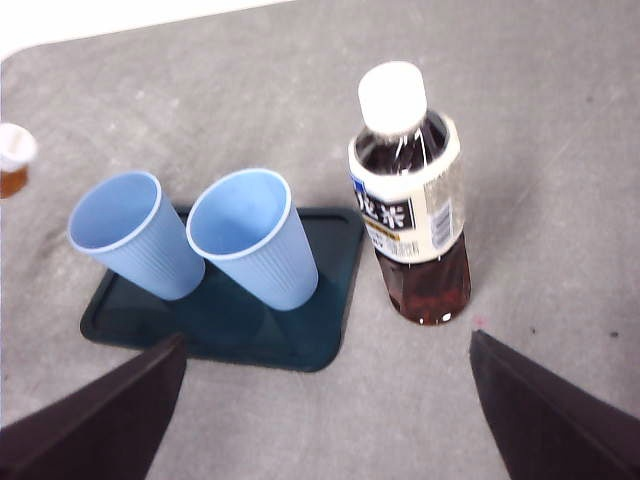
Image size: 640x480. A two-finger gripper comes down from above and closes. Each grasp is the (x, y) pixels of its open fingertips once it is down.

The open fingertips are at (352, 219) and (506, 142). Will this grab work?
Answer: No

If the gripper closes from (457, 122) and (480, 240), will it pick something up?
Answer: No

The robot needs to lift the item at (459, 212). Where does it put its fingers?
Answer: [[330, 174], [481, 103]]

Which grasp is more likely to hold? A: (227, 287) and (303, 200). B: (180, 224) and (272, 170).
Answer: A

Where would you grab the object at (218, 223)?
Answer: [[203, 264], [298, 198]]

